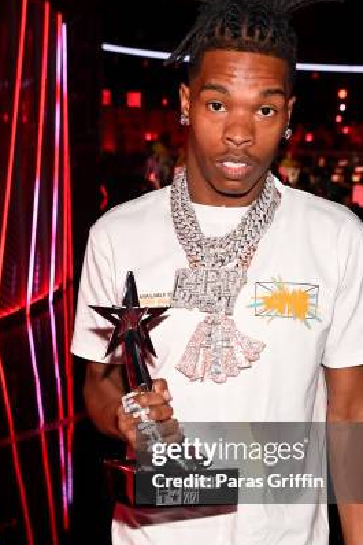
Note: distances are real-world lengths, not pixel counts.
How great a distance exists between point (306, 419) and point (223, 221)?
400 mm

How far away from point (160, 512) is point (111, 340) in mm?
328

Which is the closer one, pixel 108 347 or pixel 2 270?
pixel 108 347

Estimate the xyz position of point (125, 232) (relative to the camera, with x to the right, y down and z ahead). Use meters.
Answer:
(-0.11, -0.08, 1.89)

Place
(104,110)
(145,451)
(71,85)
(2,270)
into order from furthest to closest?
(104,110), (71,85), (2,270), (145,451)

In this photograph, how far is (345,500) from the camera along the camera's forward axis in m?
1.84

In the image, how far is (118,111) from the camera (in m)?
18.1

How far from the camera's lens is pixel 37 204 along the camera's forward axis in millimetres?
12974

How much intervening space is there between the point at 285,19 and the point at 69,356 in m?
6.92

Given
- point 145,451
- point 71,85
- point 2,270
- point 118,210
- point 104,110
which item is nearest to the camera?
point 145,451

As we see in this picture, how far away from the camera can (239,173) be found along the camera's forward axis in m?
1.80

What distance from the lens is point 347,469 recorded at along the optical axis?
1.86 m

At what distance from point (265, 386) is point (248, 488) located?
185 millimetres

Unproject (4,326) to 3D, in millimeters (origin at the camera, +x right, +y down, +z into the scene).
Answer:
(-1933, 593, 10850)

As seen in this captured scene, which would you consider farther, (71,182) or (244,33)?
(71,182)

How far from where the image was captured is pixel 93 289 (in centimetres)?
194

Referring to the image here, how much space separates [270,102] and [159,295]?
40 centimetres

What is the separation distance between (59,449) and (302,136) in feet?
37.8

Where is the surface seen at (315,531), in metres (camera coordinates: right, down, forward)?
(0.25, 0.48, 1.81)

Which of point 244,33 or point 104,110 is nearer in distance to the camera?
point 244,33

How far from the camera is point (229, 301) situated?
5.79ft

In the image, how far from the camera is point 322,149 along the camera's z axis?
16098 mm

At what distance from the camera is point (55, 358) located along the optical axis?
8472 millimetres
